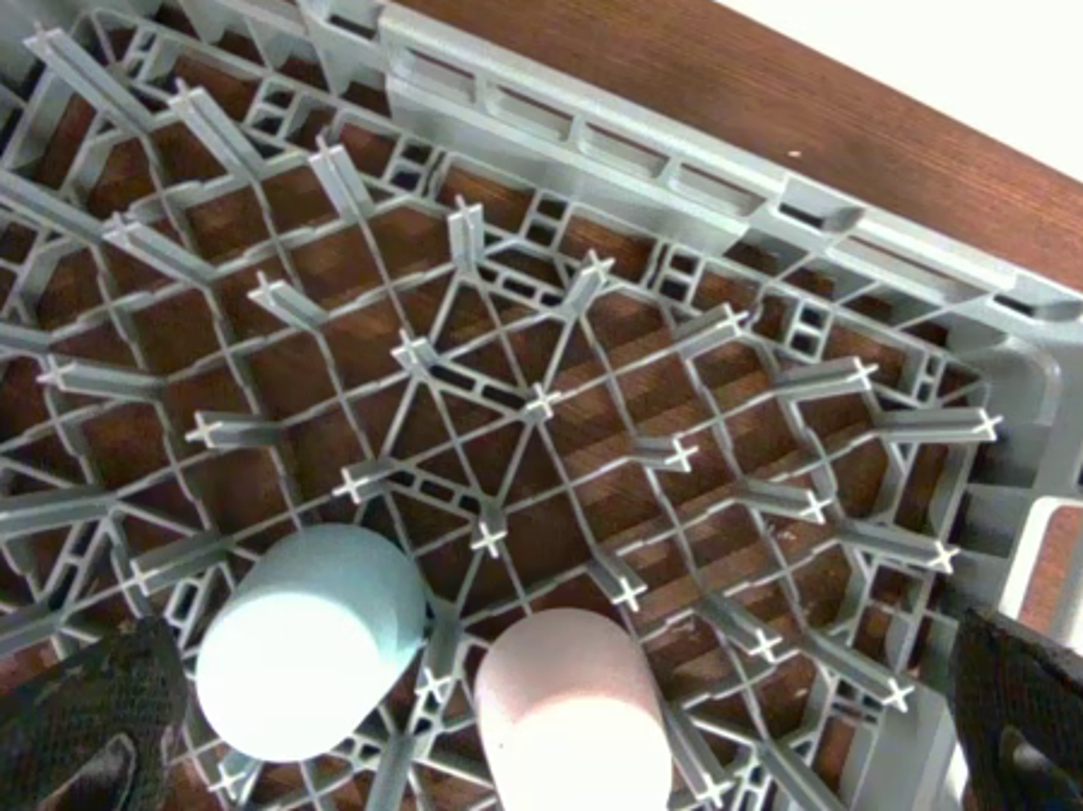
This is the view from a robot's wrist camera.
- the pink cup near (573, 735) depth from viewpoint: 10.0 in
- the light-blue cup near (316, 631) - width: 2.3 in
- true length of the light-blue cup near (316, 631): 3.8 in
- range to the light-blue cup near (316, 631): 9.8 in
